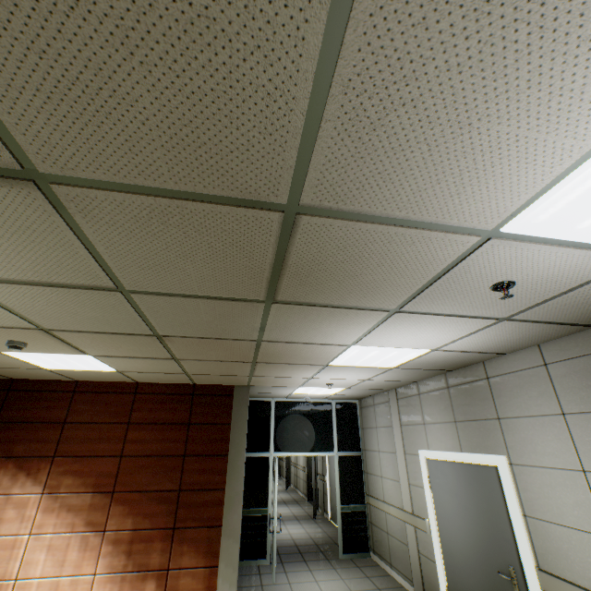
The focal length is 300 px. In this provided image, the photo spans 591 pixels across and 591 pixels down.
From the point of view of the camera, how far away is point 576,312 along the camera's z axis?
238cm

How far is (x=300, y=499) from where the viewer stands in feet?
41.5

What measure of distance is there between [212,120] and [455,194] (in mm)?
977

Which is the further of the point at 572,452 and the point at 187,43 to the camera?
the point at 572,452

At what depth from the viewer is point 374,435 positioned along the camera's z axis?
686 centimetres

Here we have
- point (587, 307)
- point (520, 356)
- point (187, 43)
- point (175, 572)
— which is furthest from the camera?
point (175, 572)

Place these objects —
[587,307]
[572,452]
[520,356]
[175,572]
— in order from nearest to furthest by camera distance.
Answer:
[587,307], [572,452], [520,356], [175,572]

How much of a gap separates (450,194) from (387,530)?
23.4 feet

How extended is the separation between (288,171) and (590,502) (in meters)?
3.86

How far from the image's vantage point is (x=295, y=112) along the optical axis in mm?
913

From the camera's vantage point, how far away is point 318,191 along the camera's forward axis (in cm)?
121

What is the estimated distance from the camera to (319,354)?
140 inches

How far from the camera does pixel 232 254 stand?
1.62m

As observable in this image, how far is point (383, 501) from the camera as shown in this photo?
612 centimetres

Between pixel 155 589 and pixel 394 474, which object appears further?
pixel 394 474

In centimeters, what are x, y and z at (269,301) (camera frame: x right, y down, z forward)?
(-20, 5, 222)

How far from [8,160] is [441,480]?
580 cm

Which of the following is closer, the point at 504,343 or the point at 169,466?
the point at 504,343

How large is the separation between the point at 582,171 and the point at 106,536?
6.59 m

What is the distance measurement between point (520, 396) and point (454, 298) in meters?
2.21

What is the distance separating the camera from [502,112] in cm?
91

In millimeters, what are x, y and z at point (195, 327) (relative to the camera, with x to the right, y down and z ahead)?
(-916, 291, 2701)

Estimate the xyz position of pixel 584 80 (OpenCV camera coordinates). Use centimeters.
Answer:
(81, -60, 83)
